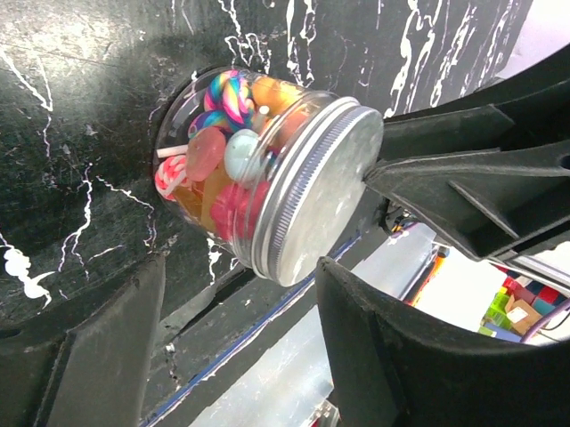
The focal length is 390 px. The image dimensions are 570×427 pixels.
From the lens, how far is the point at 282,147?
135 millimetres

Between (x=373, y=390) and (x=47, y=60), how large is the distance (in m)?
0.132

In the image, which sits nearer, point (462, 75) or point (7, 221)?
point (7, 221)

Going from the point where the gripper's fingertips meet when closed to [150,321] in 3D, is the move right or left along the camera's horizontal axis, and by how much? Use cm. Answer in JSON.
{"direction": "left", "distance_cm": 2.5}

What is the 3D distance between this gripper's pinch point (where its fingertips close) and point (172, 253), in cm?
7.2

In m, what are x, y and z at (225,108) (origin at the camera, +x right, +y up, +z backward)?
(-0.023, 0.041, -0.150)

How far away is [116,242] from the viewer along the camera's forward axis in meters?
0.171

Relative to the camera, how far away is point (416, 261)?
803 mm

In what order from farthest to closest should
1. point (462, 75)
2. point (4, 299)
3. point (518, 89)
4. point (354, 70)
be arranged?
1. point (462, 75)
2. point (354, 70)
3. point (518, 89)
4. point (4, 299)

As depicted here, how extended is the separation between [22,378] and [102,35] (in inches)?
4.58

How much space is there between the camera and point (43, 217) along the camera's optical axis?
5.39 inches

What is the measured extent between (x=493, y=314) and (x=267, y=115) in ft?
11.295

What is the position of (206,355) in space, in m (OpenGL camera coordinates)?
(-0.061, -0.110, -0.292)

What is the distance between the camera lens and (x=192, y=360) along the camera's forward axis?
0.919ft

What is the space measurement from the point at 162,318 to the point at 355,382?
16.1 cm

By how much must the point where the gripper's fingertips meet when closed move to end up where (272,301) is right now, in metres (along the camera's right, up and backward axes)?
(0.006, -0.059, -0.196)

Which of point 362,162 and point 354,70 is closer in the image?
point 362,162

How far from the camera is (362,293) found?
0.343 feet

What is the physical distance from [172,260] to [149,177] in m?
0.057

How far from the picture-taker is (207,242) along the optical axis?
226 millimetres

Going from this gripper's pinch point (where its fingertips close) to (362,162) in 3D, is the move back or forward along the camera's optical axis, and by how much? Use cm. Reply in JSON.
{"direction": "forward", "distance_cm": 2.4}

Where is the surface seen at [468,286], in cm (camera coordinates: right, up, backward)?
(139.9, -56.0, -310.6)

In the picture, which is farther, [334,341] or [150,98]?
[150,98]

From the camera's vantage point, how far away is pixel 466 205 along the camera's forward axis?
0.203 metres

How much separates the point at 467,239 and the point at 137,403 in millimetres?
181

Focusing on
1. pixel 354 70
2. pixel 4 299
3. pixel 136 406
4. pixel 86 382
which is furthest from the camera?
pixel 354 70

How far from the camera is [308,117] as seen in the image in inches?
5.39
